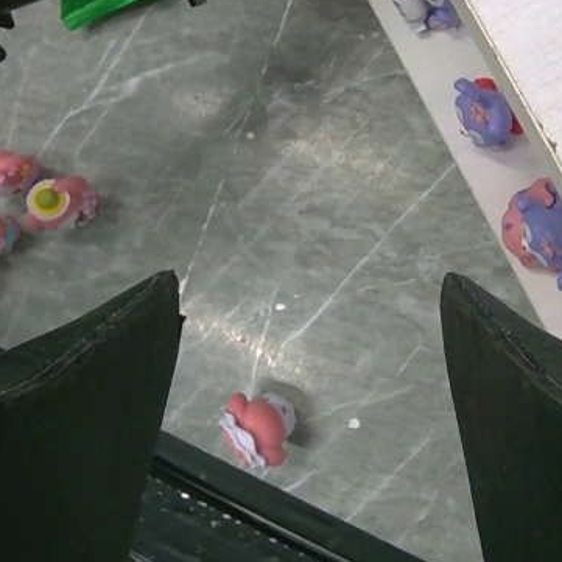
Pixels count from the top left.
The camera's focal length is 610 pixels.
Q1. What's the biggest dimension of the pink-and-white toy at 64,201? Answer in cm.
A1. 5.8 cm

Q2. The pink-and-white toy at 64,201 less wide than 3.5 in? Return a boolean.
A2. True

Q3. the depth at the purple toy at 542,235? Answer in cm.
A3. 33.8 cm

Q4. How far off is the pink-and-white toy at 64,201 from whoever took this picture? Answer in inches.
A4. 19.2 in

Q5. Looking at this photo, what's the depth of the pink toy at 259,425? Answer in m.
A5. 0.436 m

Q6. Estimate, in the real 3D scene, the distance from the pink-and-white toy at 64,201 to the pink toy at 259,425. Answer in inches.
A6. 9.2 in

